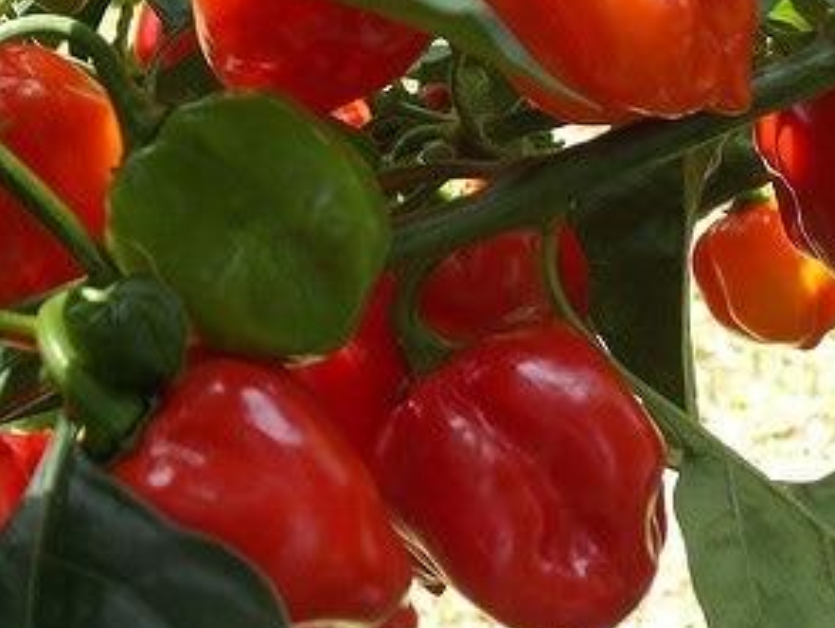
i wonder if the unripe green pepper at pixel <254, 223> is wider than 1 cm
Return a boolean. -> true
What's the grasp width for the green pepper bud at pixel <112, 353>? A rough figure will do. -> Something like 2 cm.
Teleop here, how wide is the ripe red pepper at pixel <532, 481> so I can set the jaws? A rough figure will do. -> It measures about 4 cm.
